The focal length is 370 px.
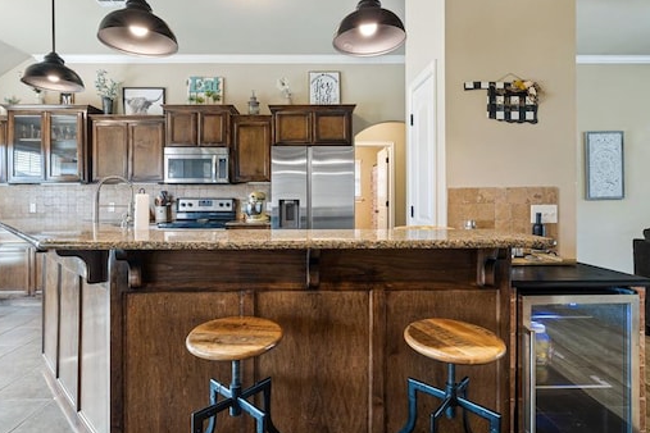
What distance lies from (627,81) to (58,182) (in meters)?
7.61

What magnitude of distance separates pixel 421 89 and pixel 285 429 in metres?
2.56

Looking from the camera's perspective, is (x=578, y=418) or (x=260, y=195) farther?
(x=260, y=195)

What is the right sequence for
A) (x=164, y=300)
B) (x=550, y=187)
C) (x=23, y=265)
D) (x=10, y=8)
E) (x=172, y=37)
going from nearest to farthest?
(x=164, y=300)
(x=172, y=37)
(x=550, y=187)
(x=10, y=8)
(x=23, y=265)

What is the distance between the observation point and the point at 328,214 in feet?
14.7

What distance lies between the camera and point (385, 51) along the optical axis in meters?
2.15

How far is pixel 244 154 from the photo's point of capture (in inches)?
180

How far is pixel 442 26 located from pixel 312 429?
8.30 ft

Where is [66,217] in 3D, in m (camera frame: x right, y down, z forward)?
(-3.44, 0.00, 4.80)

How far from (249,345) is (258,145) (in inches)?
139

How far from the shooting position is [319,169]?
4.45 metres

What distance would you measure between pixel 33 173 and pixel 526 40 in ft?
17.7

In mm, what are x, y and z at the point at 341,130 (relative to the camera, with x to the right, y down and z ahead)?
(196, -1058, 4473)

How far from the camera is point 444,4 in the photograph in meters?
2.45

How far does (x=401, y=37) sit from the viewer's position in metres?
1.99

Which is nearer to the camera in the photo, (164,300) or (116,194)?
(164,300)

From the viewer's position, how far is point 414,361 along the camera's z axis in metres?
1.75

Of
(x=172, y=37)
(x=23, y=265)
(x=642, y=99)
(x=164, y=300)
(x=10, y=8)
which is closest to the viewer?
(x=164, y=300)

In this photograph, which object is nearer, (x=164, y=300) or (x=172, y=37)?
(x=164, y=300)

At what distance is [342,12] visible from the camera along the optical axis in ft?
12.4

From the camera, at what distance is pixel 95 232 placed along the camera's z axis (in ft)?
5.73

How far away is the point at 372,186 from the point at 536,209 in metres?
5.83

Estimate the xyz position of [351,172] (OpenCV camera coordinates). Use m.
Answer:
(0.32, -0.54, 4.49)
